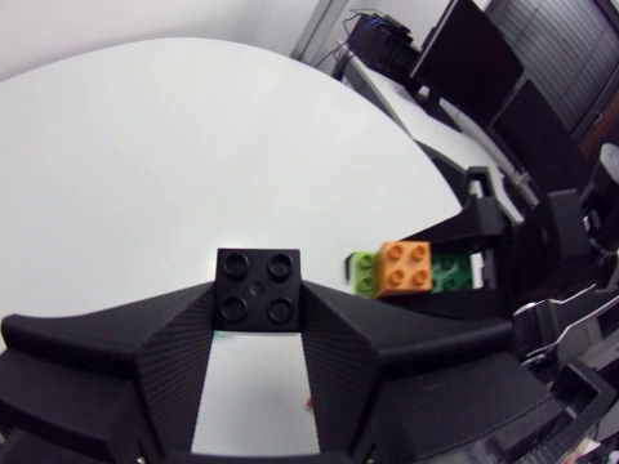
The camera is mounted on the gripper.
What is the distance between the black two-by-two brick seen at (x=258, y=286) and the orange brick seen at (x=405, y=268), measured point to point?
A. 16.8 centimeters B. 10.6 centimeters
-> B
What is the distance between the point at (x=368, y=128) and the point at (x=366, y=129), measured point to point?
-> 1.1 centimeters
What is the distance between the point at (x=342, y=271) and the point at (x=303, y=432), measured point to point?
A. 36.2 centimeters B. 20.8 centimeters C. 62.8 centimeters D. 109.0 centimeters
-> B
What is the distance between the point at (x=71, y=228) and the point at (x=332, y=264), measured point to point?
A. 31.3 centimeters B. 16.0 centimeters C. 8.2 centimeters
-> A
Need to know how much deeper the orange brick seen at (x=405, y=268) is than the black two-by-two brick seen at (x=258, y=286).
A. 34.3 centimeters B. 20.4 centimeters C. 7.2 centimeters D. 12.1 centimeters
-> C
